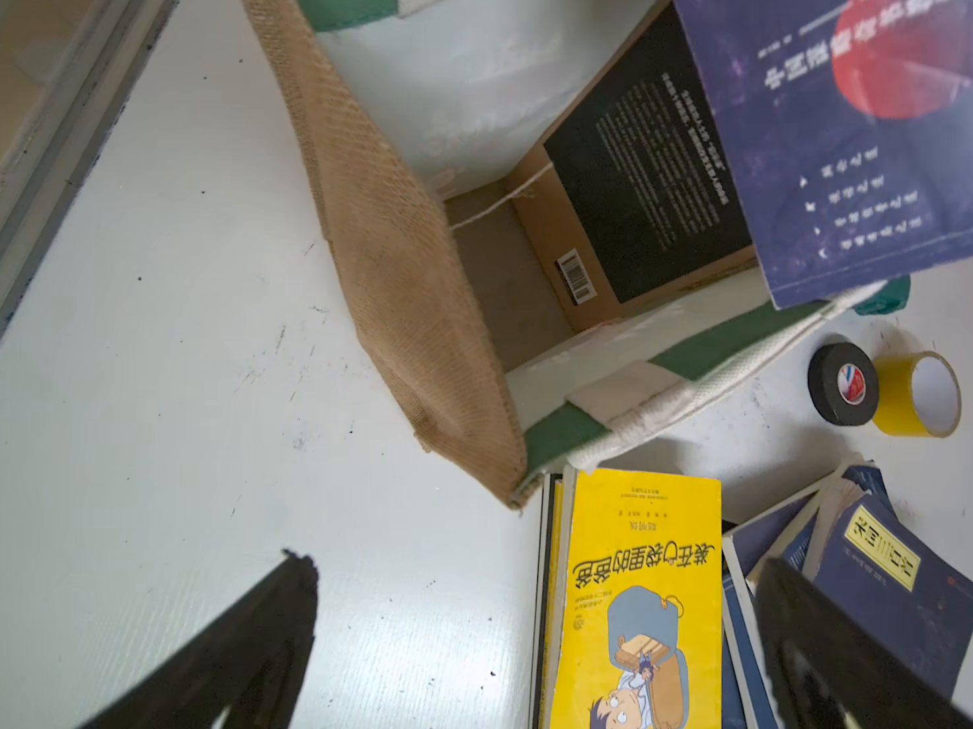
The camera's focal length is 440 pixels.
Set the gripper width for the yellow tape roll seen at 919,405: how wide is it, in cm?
Something like 9.2 cm.
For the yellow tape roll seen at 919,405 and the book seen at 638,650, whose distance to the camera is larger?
The yellow tape roll, by depth.
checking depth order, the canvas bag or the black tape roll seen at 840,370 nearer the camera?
Going with the canvas bag.
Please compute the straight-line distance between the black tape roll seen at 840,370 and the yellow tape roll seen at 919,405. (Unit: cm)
It comes to 8.6 cm.
